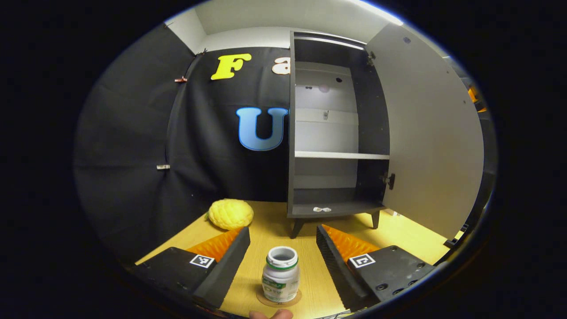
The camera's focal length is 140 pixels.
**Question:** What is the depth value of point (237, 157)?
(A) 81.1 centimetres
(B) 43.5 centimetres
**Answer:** A

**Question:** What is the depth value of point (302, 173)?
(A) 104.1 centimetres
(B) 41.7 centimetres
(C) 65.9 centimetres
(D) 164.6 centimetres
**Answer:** C

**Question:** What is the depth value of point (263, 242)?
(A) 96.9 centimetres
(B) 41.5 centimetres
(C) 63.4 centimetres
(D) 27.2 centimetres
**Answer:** B

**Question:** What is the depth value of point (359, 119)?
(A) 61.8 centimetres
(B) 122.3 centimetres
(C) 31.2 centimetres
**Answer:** A

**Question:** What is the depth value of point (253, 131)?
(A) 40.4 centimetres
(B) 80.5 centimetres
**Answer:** B

